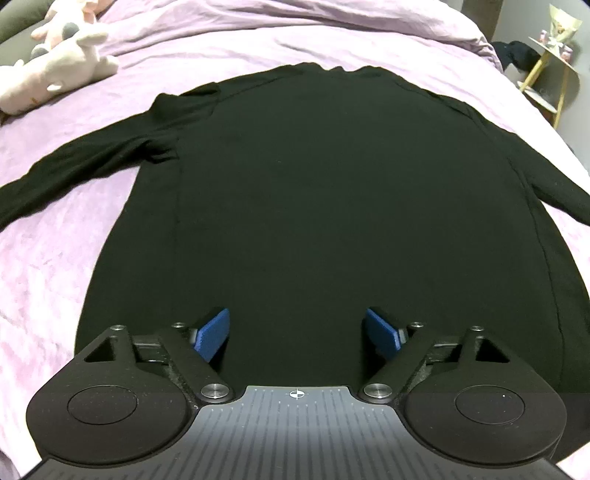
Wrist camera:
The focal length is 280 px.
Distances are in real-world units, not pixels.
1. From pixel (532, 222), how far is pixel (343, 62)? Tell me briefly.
roughly 39.6 cm
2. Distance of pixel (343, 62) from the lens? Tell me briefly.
I'd say 41.0 cm.
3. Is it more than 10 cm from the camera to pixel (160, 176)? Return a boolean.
true
